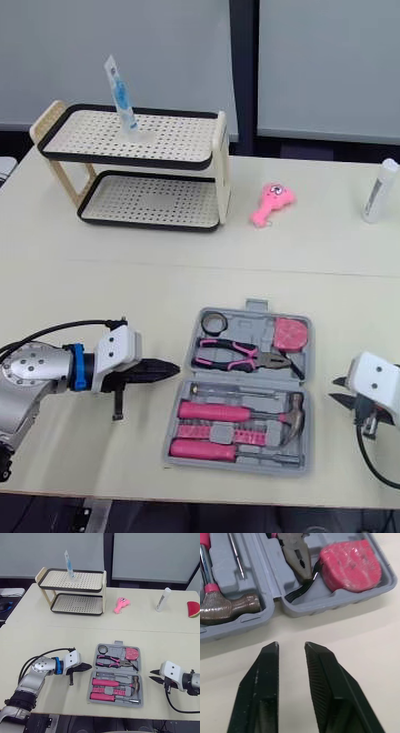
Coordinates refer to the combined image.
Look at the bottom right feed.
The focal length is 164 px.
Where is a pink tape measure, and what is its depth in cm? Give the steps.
Pixel: (350, 564)
Endpoints: (322, 572), (378, 562)
Size in the image = √((378 - 322)² + (572 - 562)²) = 57 px
Physical size ≈ 5.6 cm
Distance from the camera = focal length · physical size / size in the image = 164 · 5.6 / 57 = 16.1 cm
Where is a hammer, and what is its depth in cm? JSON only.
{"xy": [213, 608], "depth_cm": 12.4}
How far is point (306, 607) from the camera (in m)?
0.133
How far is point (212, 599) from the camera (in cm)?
12.6
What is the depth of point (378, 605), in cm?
16.9
